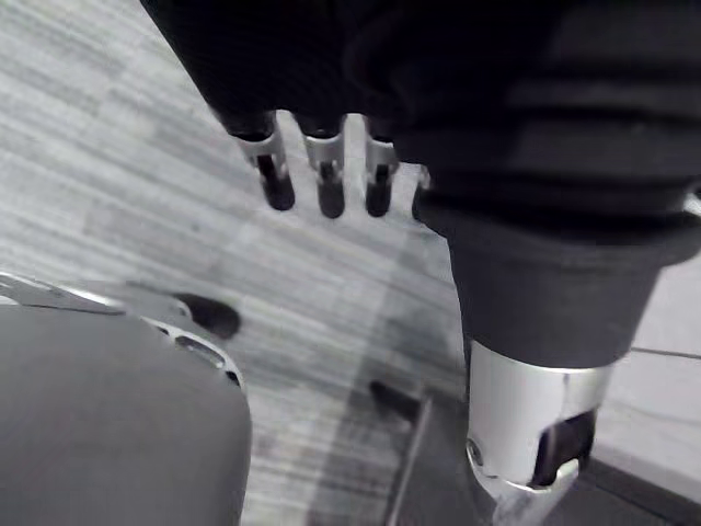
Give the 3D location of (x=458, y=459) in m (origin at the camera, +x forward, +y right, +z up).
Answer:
(0.336, 0.099, -0.189)

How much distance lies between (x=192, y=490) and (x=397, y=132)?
0.152 m

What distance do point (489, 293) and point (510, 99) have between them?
37mm

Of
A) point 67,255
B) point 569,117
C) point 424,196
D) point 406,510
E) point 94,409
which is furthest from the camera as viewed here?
point 67,255

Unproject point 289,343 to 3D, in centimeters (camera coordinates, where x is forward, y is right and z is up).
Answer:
(62.5, -13.4, -13.3)

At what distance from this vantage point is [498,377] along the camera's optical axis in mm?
83

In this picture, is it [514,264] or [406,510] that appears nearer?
[514,264]

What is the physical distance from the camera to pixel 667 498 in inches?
7.21

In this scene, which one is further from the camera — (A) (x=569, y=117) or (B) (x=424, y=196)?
(B) (x=424, y=196)

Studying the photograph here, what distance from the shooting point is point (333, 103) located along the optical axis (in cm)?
8.3

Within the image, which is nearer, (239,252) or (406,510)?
(406,510)

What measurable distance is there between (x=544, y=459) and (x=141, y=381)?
0.584 ft

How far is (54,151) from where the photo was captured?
521 mm

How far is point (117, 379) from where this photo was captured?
0.158 meters

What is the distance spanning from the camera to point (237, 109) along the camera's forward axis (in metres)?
0.092

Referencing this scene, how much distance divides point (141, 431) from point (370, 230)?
0.597m

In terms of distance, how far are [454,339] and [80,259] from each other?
0.719 metres

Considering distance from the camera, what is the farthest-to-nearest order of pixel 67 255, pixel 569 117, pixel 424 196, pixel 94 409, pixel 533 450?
pixel 67 255, pixel 94 409, pixel 533 450, pixel 424 196, pixel 569 117

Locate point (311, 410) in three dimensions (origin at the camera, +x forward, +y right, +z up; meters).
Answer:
(0.630, -0.093, -0.261)

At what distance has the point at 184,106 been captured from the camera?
0.595 meters

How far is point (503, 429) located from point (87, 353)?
190 millimetres

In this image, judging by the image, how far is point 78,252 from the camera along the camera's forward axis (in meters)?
0.524

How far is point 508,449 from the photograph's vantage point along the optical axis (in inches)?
3.86
